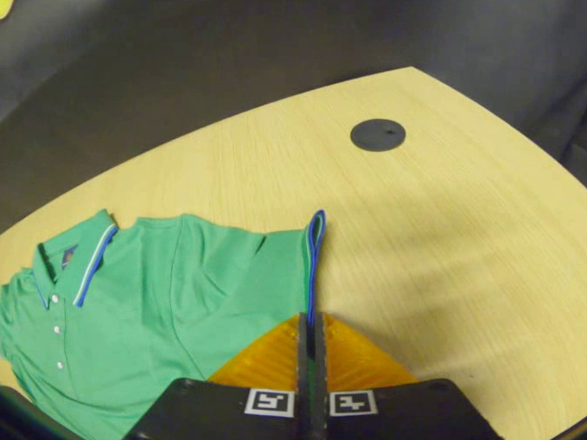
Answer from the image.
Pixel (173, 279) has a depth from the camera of 195 mm.
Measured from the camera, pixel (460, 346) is 115 mm away.
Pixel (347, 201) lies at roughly 199 mm from the camera.
